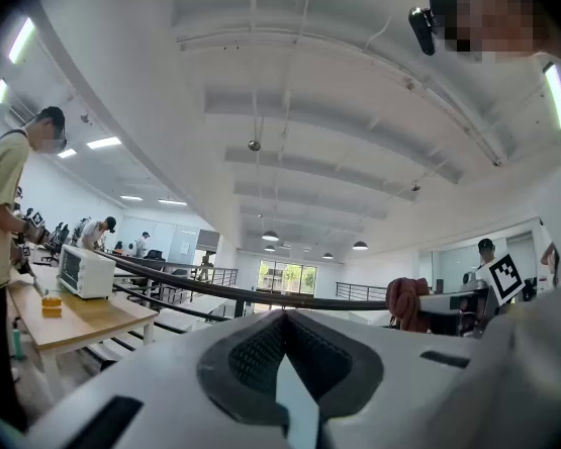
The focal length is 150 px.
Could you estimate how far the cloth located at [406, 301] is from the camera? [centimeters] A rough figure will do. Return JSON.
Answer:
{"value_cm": 16}
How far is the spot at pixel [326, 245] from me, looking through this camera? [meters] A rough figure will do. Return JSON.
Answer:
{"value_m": 6.63}
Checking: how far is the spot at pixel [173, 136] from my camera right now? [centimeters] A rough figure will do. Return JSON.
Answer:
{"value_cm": 177}
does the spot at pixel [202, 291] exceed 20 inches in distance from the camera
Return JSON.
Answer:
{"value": true}
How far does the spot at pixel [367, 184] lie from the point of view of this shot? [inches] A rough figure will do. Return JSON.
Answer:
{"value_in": 144}
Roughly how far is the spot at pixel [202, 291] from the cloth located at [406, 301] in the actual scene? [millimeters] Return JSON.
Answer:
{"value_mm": 1171}
